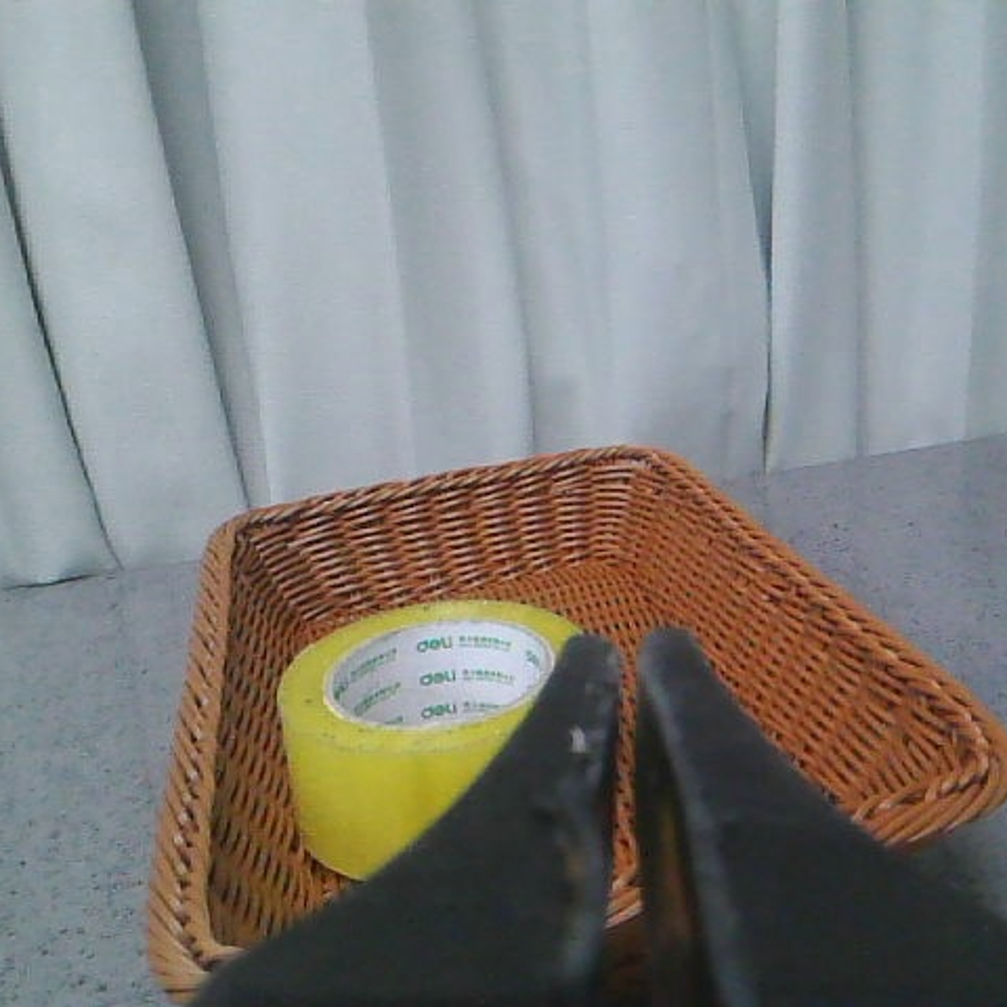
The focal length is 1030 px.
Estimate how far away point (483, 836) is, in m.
0.07
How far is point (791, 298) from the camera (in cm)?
69.1
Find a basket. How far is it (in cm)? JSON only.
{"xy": [607, 536], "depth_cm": 56.7}
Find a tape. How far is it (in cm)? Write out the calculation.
Position in the image: (397, 708)
Edge pixels: (296, 808), (501, 603)
Size in the image = sqrt((501 - 296)^2 + (808 - 603)^2) = 290 px
Actual size: about 10.7 cm
Distance from the camera = focal length * actual size / size in the image = 1030 * 10.7 / 290 = 38.0 cm
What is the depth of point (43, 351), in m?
0.58
